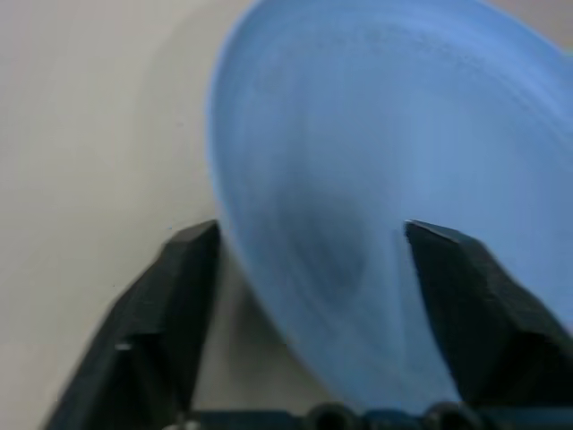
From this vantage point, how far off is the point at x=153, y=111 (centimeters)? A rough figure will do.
Maybe 12 cm.
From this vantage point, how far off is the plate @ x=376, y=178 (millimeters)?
Somewhere near 126 mm.
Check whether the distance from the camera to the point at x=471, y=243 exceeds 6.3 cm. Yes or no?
yes
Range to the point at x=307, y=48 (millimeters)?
The point at x=307, y=48 sits about 137 mm away.
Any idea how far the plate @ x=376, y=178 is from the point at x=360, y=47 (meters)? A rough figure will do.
Around 0.06 m, point to point.
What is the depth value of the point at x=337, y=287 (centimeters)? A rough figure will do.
Around 11 cm.
